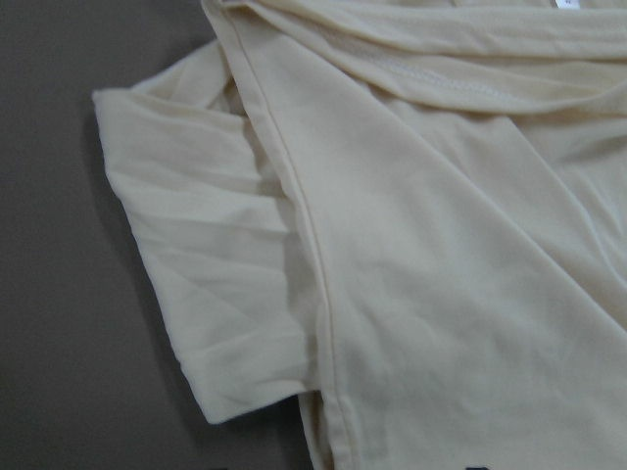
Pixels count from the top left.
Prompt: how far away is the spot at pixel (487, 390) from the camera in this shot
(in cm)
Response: about 19.5 centimetres

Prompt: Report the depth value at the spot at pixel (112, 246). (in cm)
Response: about 17.7 centimetres

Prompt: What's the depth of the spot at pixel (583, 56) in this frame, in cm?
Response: about 25.7 centimetres

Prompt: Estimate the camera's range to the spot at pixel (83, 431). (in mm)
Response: about 159 millimetres

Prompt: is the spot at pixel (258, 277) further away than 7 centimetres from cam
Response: yep

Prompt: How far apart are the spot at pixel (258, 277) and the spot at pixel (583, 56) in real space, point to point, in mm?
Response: about 225 millimetres

